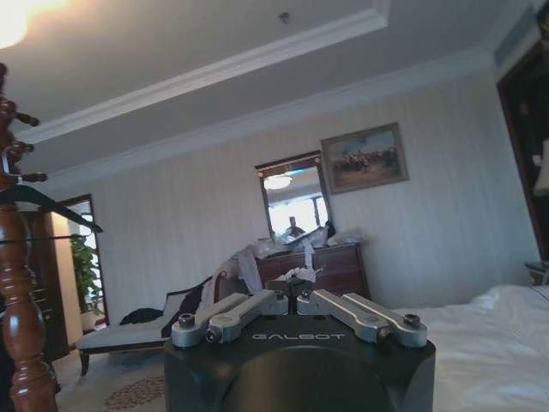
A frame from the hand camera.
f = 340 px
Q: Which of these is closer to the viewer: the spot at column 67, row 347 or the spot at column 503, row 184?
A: the spot at column 503, row 184
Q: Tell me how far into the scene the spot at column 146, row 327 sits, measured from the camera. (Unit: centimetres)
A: 349 centimetres
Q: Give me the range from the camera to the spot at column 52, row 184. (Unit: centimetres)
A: 466 centimetres
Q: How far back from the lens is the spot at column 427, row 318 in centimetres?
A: 142 centimetres
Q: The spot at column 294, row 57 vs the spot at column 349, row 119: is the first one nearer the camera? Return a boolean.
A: true
